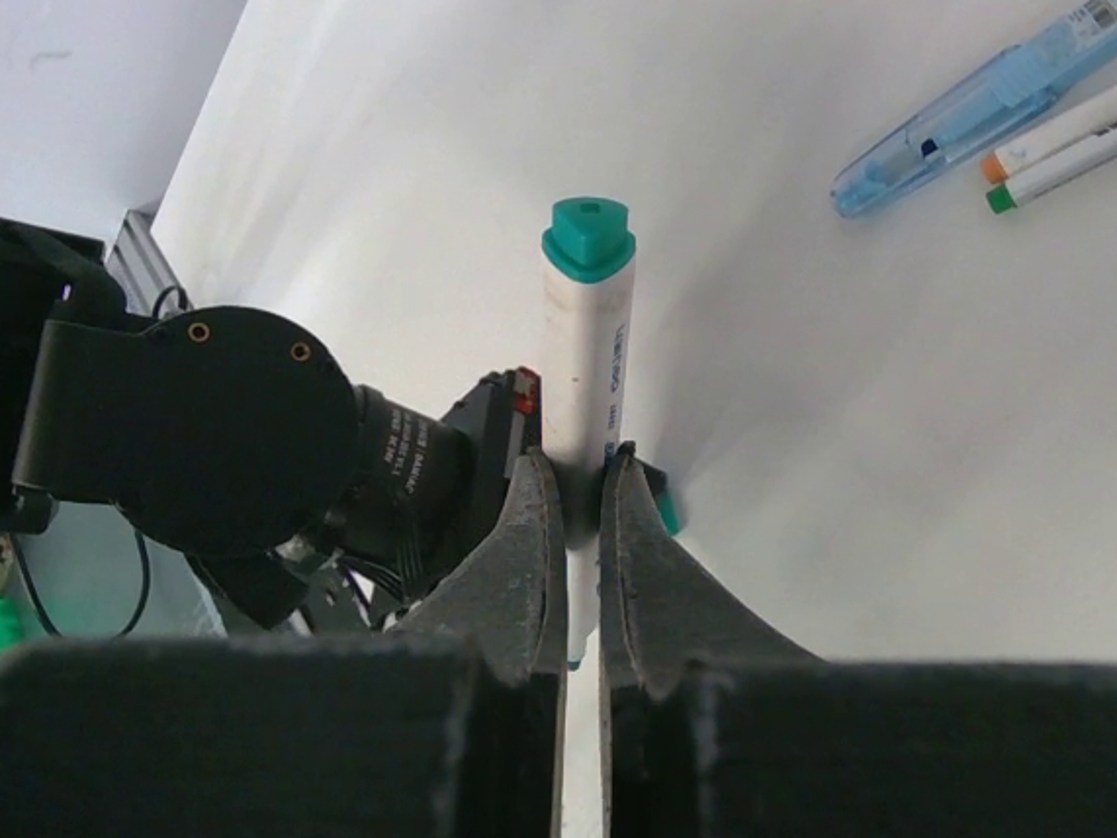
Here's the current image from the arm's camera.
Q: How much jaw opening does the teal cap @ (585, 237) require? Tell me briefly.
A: The teal cap @ (585, 237): about 1.2 centimeters.
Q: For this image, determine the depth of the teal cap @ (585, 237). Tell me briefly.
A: About 10.8 centimeters from the camera.
